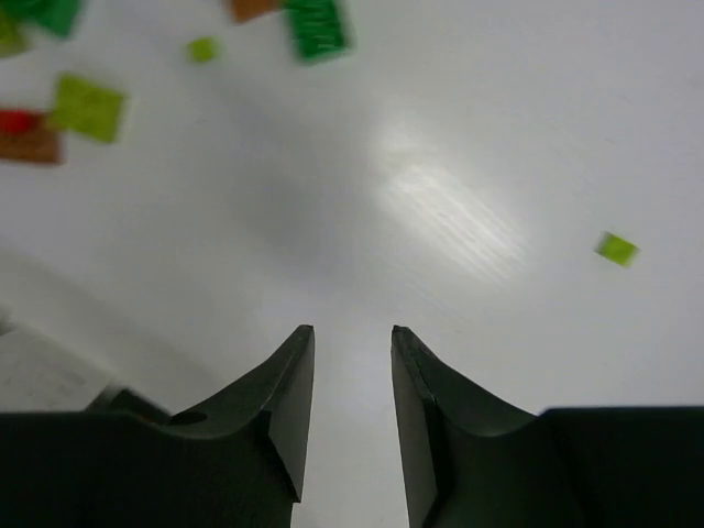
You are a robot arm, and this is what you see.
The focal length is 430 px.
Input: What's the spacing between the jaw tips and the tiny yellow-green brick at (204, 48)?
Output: 20.3 centimetres
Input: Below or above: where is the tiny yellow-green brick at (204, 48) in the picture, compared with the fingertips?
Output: above
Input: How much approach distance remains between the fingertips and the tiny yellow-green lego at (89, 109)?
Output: 15.4 centimetres
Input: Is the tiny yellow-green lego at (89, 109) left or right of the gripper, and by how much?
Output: left 15.3 centimetres
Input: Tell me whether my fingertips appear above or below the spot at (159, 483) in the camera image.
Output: above
